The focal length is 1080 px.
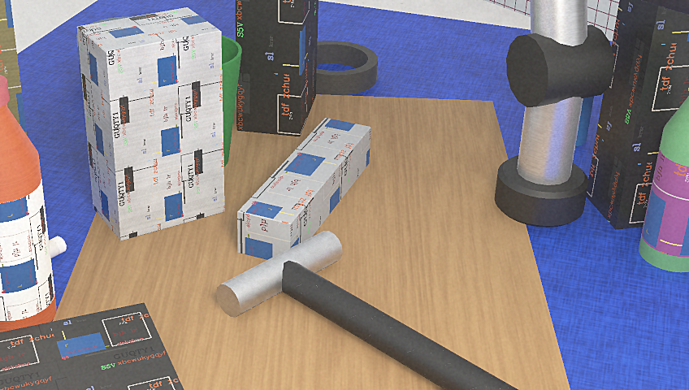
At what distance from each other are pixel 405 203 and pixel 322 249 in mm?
138

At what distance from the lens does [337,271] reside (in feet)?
2.83

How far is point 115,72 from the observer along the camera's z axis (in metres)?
0.82

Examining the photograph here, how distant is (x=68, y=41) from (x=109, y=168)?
0.45 m

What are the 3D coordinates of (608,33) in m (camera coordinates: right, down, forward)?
(0.900, -0.549, 3.660)

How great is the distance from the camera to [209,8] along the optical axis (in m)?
1.38

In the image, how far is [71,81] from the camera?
3.820ft

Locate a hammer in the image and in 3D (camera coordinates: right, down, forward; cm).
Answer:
(349, 313), at (0.4, 8.6, 77.8)

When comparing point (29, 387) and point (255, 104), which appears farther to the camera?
point (255, 104)

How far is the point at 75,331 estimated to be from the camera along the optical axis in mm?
767

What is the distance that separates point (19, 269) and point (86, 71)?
185 millimetres

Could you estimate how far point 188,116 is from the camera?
870mm

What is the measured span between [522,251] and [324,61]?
16.72 inches

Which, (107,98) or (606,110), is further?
(606,110)

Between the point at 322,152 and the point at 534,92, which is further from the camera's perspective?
the point at 322,152

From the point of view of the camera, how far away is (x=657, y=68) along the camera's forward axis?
34.07 inches

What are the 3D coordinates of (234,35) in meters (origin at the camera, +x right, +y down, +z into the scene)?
(-0.133, -0.193, 1.299)

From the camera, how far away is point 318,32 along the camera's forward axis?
1316 mm
